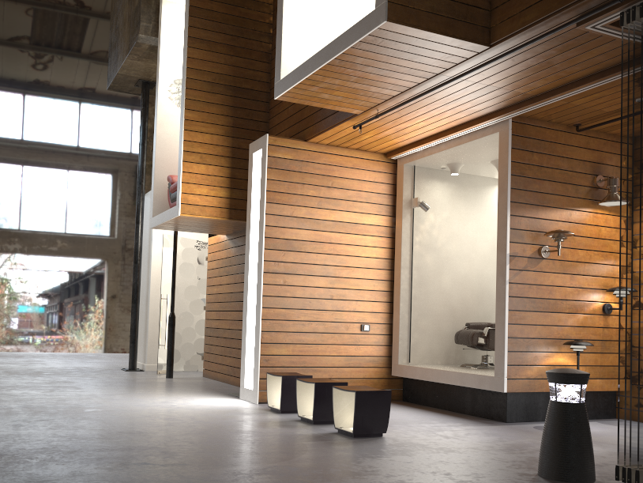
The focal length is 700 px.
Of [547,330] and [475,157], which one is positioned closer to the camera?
[547,330]

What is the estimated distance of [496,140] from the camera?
7.51 metres

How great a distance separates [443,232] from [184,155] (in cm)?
341

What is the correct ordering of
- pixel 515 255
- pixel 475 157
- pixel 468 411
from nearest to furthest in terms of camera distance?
pixel 515 255 → pixel 468 411 → pixel 475 157

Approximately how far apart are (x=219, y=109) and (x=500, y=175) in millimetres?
3862

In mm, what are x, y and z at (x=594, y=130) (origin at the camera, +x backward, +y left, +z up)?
(-7552, -2874, 1167)

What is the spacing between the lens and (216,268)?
36.1 feet

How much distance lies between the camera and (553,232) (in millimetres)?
6861

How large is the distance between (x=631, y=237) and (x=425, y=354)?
4.50 metres

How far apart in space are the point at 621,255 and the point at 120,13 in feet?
33.3

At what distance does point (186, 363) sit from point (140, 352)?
3.64ft

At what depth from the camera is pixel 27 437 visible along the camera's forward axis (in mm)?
5122

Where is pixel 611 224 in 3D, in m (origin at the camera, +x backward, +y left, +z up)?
(-7.60, -3.09, 0.18)

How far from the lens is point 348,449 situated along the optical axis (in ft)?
16.9

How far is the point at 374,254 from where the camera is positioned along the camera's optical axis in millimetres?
8623

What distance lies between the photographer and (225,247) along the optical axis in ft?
34.9

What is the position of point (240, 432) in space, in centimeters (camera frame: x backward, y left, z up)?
(-576, 68, -160)

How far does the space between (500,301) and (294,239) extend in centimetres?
249

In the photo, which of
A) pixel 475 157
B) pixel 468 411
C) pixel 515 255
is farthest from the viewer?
pixel 475 157

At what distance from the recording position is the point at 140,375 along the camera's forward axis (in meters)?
10.9

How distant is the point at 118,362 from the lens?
549 inches

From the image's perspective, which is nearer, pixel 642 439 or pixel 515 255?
pixel 642 439
